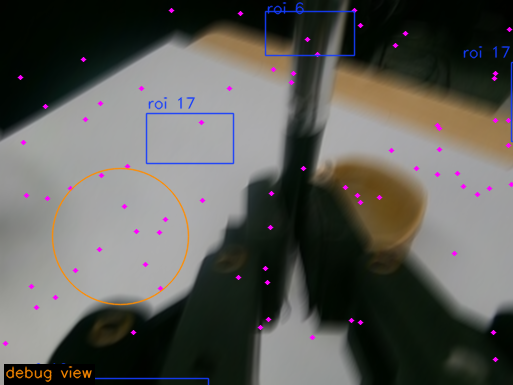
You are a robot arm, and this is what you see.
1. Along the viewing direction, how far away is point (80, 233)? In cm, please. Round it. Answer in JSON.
{"value_cm": 35}
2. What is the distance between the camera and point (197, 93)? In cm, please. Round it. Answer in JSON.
{"value_cm": 48}
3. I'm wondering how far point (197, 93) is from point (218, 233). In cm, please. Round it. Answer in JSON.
{"value_cm": 24}
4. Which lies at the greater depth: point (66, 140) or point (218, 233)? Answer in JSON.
{"value": "point (66, 140)"}
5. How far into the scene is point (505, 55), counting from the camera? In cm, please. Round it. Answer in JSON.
{"value_cm": 163}
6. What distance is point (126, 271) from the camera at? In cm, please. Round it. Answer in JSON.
{"value_cm": 31}
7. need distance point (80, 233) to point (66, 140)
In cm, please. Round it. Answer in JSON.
{"value_cm": 16}
